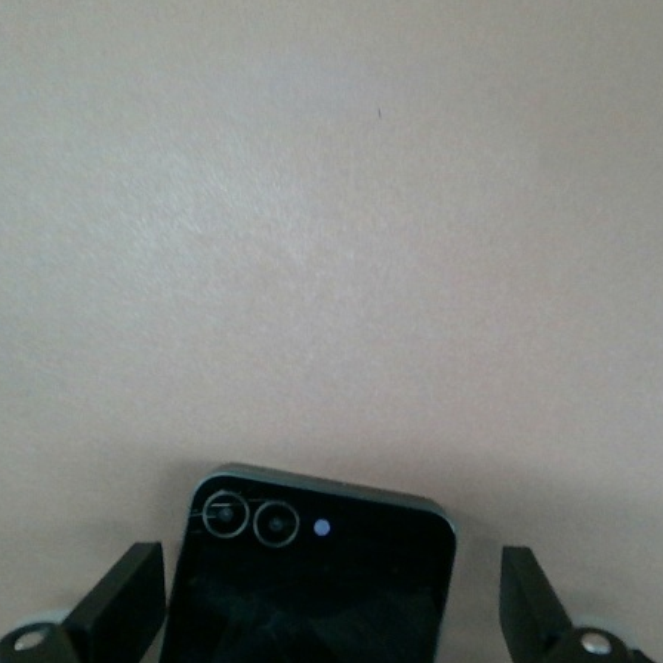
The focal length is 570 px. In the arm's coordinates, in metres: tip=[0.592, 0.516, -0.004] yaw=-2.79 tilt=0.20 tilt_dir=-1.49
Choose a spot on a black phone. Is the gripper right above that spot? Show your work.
Black phone: pixel (314, 582)
Where the gripper would land: (337, 560)
Error right in the picture ~ -0.006 m
Error up in the picture ~ -0.002 m
Picture right, in the arm's axes = (cos(yaw), sin(yaw)) = (cos(-2.79), sin(-2.79)) = (-0.939, -0.344)
Picture up, in the arm's axes = (-sin(yaw), cos(yaw)) = (0.344, -0.939)
Move = error right * picture right + error up * picture up = -0.006 * (-0.939, -0.344) + (-0.002) * (0.344, -0.939) = (0.005, 0.004) m
Target = tip + move = (0.592, 0.516) + (0.005, 0.004) = (0.597, 0.520) m
Length of the move = sqrt(0.005**2 + 0.004**2) = 0.006 m
Lined up (within 0.02 m)? 0.006 < 0.02, so yes
